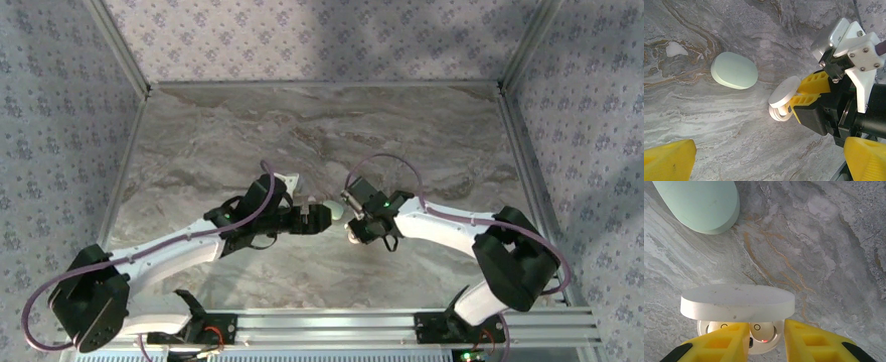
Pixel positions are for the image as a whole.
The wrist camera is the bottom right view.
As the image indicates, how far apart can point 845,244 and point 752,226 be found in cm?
7.4

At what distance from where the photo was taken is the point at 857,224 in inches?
4.51

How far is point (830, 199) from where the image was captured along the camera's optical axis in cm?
11.1

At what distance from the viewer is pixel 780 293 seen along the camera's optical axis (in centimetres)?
7.8

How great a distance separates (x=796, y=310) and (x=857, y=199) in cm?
9.8

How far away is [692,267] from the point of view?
0.361 ft

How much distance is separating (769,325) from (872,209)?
118mm

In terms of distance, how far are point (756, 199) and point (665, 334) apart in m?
0.12

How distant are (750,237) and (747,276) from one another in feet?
0.10

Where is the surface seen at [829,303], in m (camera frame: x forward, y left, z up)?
(0.120, -0.052, -0.026)

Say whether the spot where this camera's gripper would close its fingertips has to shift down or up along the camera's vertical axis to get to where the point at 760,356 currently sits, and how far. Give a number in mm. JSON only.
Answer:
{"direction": "down", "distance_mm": 35}

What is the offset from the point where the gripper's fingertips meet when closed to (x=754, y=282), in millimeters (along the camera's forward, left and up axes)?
(21, 9, 27)

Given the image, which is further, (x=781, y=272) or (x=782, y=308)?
(x=781, y=272)

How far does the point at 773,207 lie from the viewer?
0.11 metres

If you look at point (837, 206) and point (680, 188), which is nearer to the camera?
point (680, 188)

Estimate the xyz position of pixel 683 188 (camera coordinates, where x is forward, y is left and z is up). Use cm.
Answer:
(8.0, 4.5, 4.6)

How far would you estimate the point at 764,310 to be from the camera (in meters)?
0.06

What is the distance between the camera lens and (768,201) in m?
0.11

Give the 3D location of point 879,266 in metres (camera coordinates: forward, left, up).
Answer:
(0.119, -0.093, 0.004)

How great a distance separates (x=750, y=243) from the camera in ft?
0.36

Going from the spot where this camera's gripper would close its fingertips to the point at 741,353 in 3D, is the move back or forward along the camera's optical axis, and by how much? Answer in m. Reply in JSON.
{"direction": "back", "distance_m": 0.026}

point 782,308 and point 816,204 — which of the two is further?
point 816,204

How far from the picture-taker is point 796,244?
0.371ft

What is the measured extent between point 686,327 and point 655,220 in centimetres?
8.3

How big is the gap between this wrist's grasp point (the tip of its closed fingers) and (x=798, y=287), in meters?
0.04
